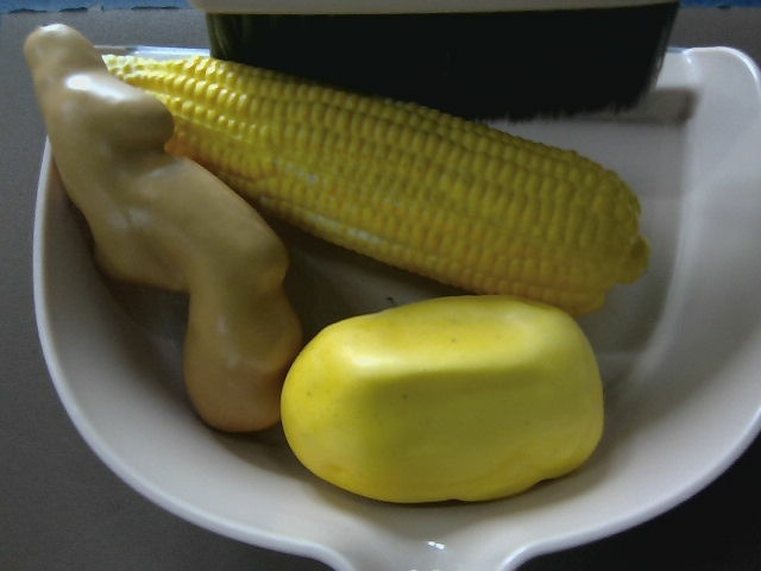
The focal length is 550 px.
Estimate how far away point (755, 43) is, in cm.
21.5
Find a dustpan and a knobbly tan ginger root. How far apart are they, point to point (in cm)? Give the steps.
Dustpan: pixel (700, 358), depth ≈ 17.5 cm
Knobbly tan ginger root: pixel (167, 239), depth ≈ 15.6 cm
Difference in the image plane ≈ 16.6 cm
Depth difference = 17.5 − 15.6 = 1.9 cm
Straight-line distance = √(difference in the image plane² + depth difference²) = √(16.6² + 1.9²) = 16.7 cm
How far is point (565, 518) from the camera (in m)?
0.14
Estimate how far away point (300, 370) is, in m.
0.15
